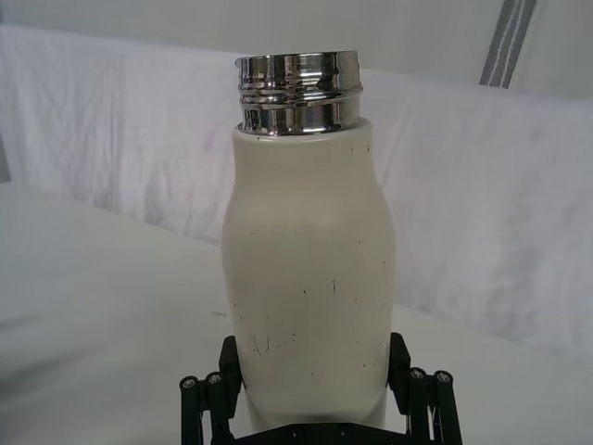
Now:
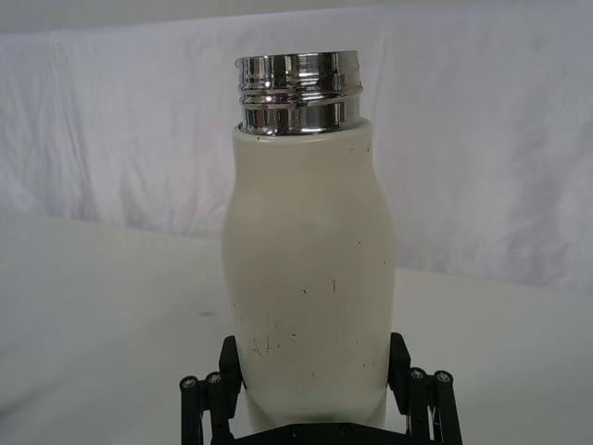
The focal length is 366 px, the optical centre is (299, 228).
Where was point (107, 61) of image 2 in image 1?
[161, 73]
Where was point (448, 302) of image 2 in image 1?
[430, 340]
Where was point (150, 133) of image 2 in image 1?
[186, 143]
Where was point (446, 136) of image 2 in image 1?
[450, 194]
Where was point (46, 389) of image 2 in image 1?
[73, 355]
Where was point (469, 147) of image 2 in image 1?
[468, 207]
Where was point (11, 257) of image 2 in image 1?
[40, 232]
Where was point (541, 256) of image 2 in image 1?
[518, 313]
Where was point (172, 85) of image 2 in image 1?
[215, 105]
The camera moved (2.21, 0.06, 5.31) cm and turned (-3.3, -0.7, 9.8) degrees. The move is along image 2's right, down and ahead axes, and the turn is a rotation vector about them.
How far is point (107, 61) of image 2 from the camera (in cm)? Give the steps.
Same point in image 1: (161, 73)
Lens distortion: small
With the camera's turn undone = (161, 73) rotated by (3.3, 0.7, -9.8) degrees = (136, 75)
Disparity in x = 136 - 107 = 29 px
Pixels from centre = 136 - 299 = -163 px
Depth = (focal length * move right - pixels from centre * move ahead) / disparity = (366 * 2.21 - (-163) * 5.31) / 29 = (808.86 - (-865.53)) / 29 = 1674.39 / 29 = 57.7 cm
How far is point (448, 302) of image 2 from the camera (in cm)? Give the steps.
Same point in image 1: (430, 340)
Lens distortion: small
With the camera's turn undone = (430, 340) rotated by (3.3, 0.7, -9.8) degrees = (448, 294)
Disparity in y = 294 - 302 = -8 px, too small to triangulate
Depth ≈ 41.4 cm
